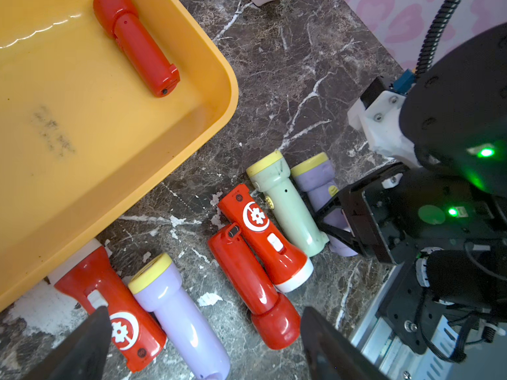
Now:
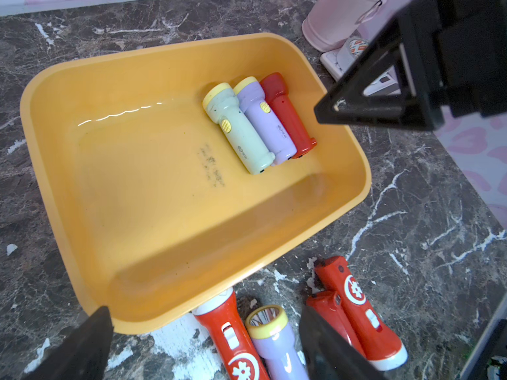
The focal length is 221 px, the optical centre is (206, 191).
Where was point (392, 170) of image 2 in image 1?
[312, 77]
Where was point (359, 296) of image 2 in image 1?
[261, 222]
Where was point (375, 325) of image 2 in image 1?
[278, 248]
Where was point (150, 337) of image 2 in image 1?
[20, 320]
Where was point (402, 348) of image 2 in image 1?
[306, 263]
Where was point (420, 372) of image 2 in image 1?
[345, 282]
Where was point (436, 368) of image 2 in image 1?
[363, 274]
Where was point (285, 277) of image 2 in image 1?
[184, 221]
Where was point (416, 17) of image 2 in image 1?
out of view
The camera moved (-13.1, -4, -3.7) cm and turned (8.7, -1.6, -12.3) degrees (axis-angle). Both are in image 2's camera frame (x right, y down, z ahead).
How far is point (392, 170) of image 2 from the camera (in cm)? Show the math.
Match in image 1: (312, 77)
Lens distortion: small, but non-square pixels can throw off triangulation
Depth by eye ≈ 39.6 cm
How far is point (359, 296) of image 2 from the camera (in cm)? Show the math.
Match in image 1: (261, 222)
Lens distortion: small, but non-square pixels can throw off triangulation
Depth by eye ≈ 26.6 cm
